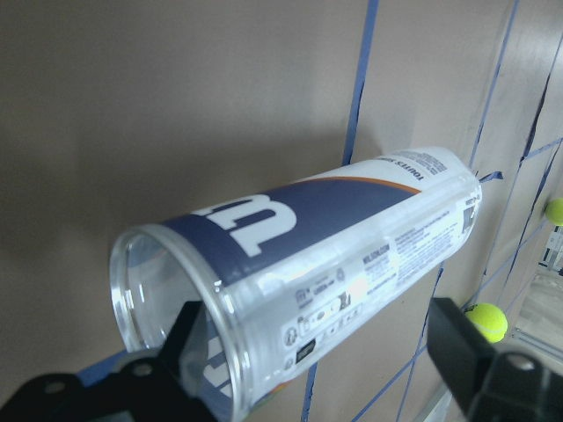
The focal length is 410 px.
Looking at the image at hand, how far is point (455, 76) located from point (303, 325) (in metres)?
0.28

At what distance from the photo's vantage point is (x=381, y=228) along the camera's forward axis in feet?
0.57

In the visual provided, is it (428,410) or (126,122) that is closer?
(126,122)

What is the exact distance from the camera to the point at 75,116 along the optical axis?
0.13 meters

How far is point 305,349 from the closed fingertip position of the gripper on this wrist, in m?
0.03

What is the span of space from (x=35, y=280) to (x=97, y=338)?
3.9 centimetres

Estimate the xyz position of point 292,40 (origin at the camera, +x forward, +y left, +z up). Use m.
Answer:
(0.186, -0.002, 0.077)

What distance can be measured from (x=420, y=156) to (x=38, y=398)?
8.09 inches

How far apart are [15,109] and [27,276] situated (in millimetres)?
55

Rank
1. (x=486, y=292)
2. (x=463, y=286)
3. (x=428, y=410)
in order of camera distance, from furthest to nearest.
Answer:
1. (x=486, y=292)
2. (x=428, y=410)
3. (x=463, y=286)

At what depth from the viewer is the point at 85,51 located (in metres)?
0.12

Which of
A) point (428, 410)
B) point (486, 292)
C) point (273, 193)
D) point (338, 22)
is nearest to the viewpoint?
point (273, 193)

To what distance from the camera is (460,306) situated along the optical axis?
654 mm

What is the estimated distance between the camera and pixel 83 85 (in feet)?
0.42

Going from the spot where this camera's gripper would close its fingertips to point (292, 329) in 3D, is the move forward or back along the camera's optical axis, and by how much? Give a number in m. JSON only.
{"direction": "back", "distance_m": 0.029}

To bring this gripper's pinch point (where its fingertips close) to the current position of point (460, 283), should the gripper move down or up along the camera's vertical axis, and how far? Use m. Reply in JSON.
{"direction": "down", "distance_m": 0.070}

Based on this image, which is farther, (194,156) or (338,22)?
(338,22)

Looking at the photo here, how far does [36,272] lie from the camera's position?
0.14m

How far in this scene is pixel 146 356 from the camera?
10.5cm

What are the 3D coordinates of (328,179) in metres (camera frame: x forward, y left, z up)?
(0.183, -0.018, 0.013)

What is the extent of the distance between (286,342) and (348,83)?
0.15 m

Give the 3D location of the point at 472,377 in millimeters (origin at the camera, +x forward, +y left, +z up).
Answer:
(109, -49, -45)

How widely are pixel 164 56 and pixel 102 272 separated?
83mm

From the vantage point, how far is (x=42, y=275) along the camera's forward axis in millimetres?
139

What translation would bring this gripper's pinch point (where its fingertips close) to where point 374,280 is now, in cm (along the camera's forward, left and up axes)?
(0.5, -2.3, 1.0)

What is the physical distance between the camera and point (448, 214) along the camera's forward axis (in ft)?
0.71

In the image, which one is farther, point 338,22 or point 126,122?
point 338,22
